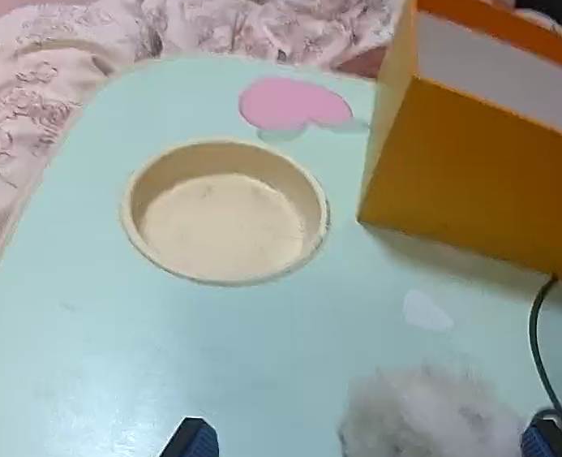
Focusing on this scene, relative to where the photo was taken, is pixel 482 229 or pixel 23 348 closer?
pixel 23 348

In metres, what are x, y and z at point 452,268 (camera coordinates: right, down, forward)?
(0.067, 0.015, 0.186)

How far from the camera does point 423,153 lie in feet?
0.55

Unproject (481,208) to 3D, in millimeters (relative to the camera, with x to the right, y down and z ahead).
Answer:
(74, -9, 176)

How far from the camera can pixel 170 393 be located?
13.4 centimetres

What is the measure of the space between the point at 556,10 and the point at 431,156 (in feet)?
4.05

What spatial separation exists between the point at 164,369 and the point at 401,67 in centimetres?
13.4

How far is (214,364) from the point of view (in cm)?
14.3

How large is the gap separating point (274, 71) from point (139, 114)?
0.275ft

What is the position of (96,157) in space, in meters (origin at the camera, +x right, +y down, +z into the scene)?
(-0.079, -0.032, 0.201)

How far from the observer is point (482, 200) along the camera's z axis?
0.569 feet

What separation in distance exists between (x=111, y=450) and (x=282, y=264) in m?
0.09

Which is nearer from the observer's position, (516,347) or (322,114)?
(516,347)

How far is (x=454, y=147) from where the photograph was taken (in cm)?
16.1

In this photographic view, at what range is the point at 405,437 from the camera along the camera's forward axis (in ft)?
0.34

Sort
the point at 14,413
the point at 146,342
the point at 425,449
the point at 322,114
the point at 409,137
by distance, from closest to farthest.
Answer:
1. the point at 425,449
2. the point at 14,413
3. the point at 146,342
4. the point at 409,137
5. the point at 322,114

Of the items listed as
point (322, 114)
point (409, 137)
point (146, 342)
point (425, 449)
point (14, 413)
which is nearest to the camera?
point (425, 449)

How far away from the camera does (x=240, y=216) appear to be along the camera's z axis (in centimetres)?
19.7

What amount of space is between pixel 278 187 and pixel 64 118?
135 millimetres

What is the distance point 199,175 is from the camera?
0.702 feet

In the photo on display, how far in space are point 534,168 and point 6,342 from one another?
0.596 ft

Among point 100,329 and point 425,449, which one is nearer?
point 425,449

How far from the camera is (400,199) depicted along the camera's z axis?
18.5 cm
